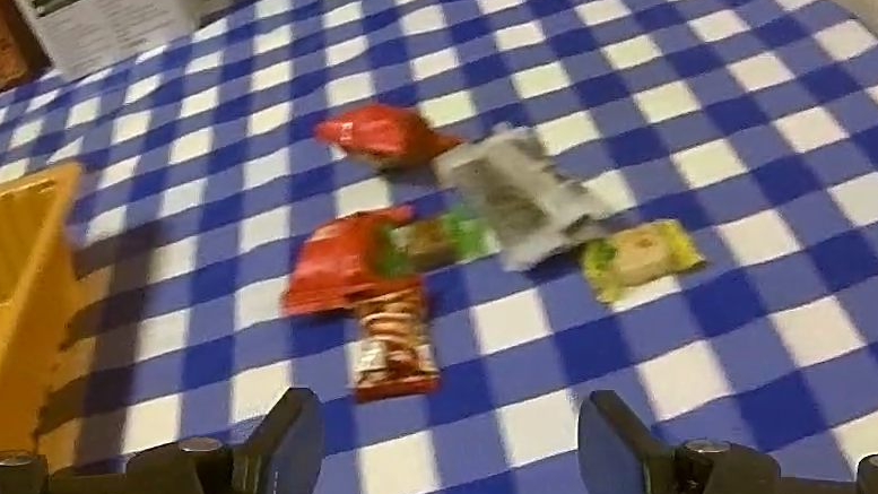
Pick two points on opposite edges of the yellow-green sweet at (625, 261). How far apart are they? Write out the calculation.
True size ≈ 4.7 cm
Endpoints: (586, 279), (688, 235)
Size in the image = √((688 − 586)² + (279 − 235)²) = 111 px
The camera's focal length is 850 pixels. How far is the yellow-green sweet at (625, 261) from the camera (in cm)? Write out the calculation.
Depth = focal length × true size / size in the image = 850 × 4.7 / 111 = 36.0 cm
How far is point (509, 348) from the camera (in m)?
0.333
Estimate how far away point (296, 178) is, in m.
0.463
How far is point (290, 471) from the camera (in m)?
0.109
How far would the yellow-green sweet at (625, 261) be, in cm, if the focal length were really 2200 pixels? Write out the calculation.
Depth = focal length × true size / size in the image = 2200 × 4.7 / 111 = 93.2 cm
